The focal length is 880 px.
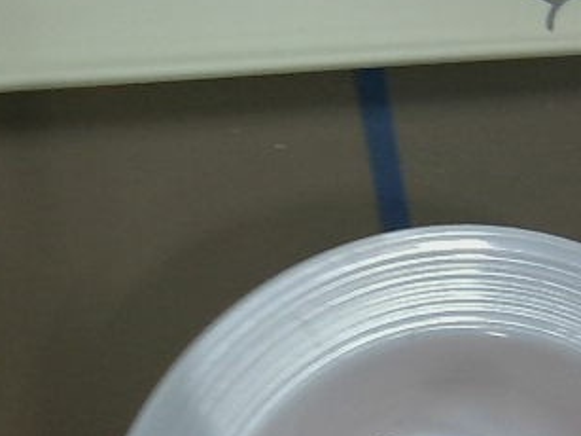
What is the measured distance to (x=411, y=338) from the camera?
0.242 meters

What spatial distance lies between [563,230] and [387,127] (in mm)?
65

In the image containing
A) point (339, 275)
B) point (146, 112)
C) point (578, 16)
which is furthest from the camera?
point (578, 16)

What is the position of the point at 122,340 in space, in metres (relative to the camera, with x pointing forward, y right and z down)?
(0.251, -0.049, 0.035)

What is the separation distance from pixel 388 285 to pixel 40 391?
10.3 centimetres

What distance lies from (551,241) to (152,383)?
0.119 meters

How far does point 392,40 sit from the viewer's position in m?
0.273

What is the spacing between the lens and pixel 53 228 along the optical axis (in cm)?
25.1

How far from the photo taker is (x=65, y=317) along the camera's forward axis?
248 millimetres

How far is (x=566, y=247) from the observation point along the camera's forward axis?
0.245 metres

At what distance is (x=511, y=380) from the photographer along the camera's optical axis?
0.253 m

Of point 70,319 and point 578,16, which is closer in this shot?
point 70,319

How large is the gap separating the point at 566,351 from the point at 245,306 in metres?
0.093

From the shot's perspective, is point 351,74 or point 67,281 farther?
point 351,74

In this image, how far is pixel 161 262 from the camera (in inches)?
10.09

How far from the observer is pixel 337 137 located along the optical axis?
271 mm

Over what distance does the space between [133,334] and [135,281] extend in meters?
0.015

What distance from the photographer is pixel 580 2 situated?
289 mm

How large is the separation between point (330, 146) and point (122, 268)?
73 mm

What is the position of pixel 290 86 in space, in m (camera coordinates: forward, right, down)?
(0.270, 0.000, -0.039)

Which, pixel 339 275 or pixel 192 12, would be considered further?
pixel 192 12

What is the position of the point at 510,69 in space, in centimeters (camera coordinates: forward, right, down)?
(28.5, 6.9, -4.6)

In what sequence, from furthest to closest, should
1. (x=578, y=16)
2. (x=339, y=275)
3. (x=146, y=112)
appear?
(x=578, y=16) → (x=146, y=112) → (x=339, y=275)
